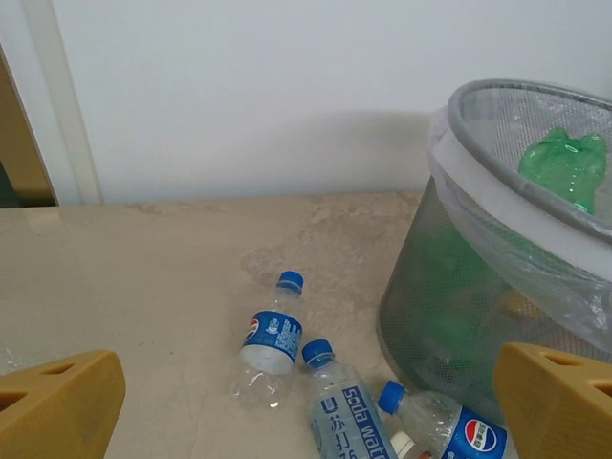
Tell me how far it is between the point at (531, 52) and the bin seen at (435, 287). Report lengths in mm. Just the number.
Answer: 478
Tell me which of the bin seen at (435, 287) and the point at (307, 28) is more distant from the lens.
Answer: point at (307, 28)
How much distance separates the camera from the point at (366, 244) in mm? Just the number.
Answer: 583
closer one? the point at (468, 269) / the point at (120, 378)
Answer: point at (120, 378)
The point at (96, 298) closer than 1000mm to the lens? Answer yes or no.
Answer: yes
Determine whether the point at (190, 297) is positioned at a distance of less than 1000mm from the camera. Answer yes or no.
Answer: yes
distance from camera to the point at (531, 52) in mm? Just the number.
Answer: 587
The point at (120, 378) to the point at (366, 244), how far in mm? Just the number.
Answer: 509
